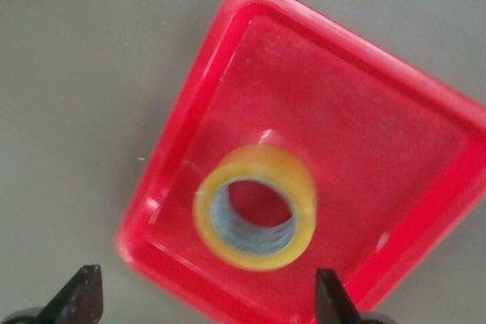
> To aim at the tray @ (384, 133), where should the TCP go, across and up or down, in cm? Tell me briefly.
Approximately 14.4 cm to the right and 5.0 cm up.
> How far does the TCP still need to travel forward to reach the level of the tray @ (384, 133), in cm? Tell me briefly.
Roughly 16.4 cm ahead of the tips.
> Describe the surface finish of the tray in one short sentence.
The tray has a smooth, slightly shiny surface with a few bright highlights.
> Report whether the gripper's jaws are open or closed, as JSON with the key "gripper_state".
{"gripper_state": "open"}
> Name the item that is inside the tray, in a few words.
a roll of yellowish tape
